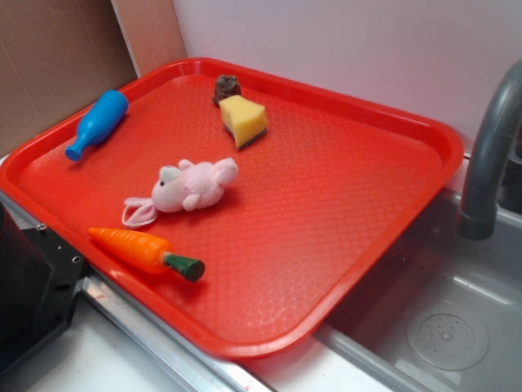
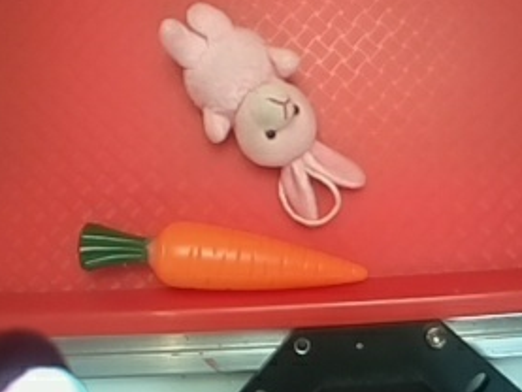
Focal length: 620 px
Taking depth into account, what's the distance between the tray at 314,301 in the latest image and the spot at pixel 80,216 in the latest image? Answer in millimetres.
Approximately 128mm.

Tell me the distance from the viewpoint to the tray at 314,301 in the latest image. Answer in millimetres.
It's about 303mm away.

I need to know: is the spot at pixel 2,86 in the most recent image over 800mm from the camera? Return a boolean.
false

